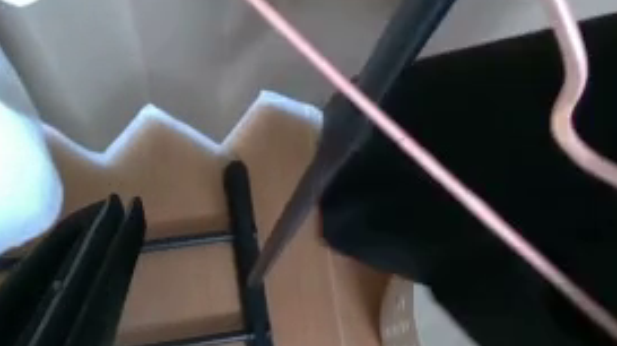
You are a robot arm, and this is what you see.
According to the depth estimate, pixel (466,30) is 100.7 cm from the camera.
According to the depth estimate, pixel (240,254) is 117.2 cm from the camera.
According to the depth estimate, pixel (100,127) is 108.2 cm from the camera.
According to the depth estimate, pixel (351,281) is 121.1 cm from the camera.
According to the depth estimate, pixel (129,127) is 123.0 cm from the camera.
